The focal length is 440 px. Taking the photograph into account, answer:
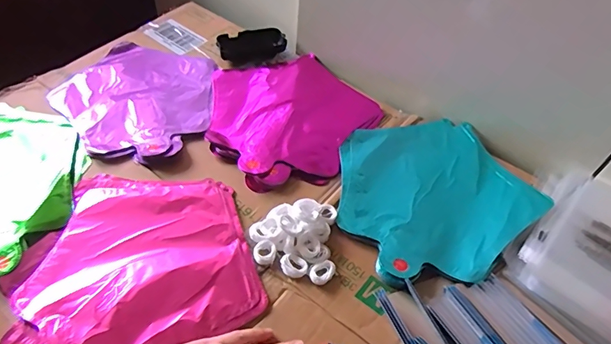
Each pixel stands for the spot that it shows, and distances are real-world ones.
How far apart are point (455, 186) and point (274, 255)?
0.818 ft

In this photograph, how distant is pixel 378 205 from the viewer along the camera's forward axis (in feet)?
1.761

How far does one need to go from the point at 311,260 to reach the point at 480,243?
0.619 ft

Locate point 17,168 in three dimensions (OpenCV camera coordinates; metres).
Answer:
(-0.379, -0.005, 0.548)

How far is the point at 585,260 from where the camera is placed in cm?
48.8

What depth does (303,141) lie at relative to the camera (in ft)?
1.939

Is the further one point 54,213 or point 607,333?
point 54,213

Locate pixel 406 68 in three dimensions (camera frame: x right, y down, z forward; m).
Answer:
(0.145, -0.150, 0.665)

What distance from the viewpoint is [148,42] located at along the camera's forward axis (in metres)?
0.732

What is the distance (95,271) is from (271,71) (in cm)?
41.0

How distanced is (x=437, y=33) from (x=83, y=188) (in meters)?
0.515

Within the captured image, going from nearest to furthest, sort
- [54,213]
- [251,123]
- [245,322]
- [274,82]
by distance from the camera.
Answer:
1. [245,322]
2. [54,213]
3. [251,123]
4. [274,82]

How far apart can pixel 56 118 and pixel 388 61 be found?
18.93 inches

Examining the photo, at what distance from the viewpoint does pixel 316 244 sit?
485 millimetres

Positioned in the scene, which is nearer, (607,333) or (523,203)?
(607,333)

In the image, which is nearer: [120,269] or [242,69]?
[120,269]

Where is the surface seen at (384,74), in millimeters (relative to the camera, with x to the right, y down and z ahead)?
(114, -143, 670)

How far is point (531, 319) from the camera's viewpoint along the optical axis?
439 millimetres

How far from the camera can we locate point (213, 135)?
0.593 metres

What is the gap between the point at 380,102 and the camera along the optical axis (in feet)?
2.241

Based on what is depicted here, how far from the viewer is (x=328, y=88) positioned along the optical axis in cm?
68.1

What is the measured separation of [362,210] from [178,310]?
23.9cm

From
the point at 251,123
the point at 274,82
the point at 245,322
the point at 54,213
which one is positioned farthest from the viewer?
the point at 274,82
